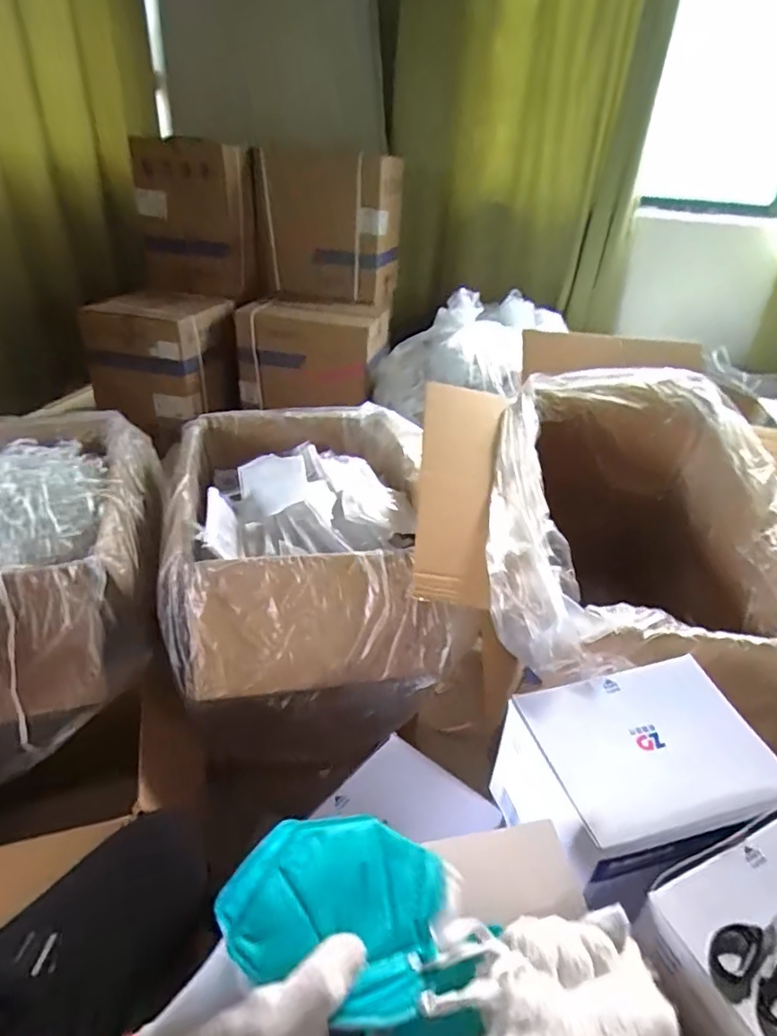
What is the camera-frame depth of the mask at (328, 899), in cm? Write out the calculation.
Edge pixels: (213, 909), (446, 909)
Physical span parallel to the image plane ≈ 12.9 cm
Apparent span = 446 - 213 = 233 px
Focal length ≈ 570 px
Depth = focal length × physical span / apparent span = 570 × 12.9 / 233 = 31.6 cm
